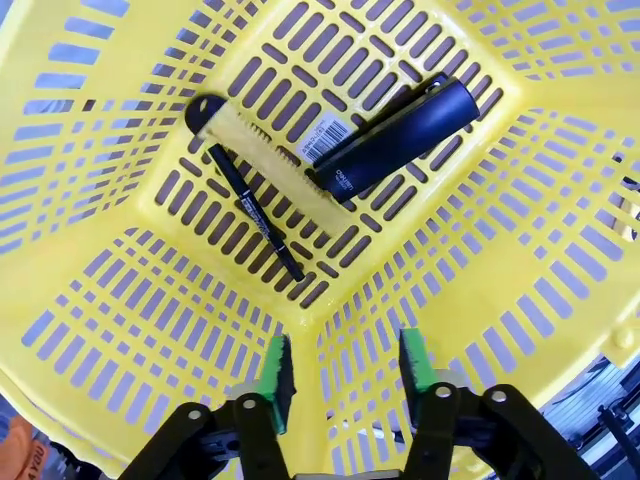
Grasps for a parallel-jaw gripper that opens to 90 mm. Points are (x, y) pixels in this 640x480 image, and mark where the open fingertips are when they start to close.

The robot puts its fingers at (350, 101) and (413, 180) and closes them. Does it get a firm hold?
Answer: Yes

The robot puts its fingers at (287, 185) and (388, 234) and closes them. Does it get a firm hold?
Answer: No

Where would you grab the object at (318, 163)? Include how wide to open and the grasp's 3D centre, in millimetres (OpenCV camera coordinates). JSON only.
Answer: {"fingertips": [[368, 106], [408, 168]], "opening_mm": 53, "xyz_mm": [49, -73, 241]}

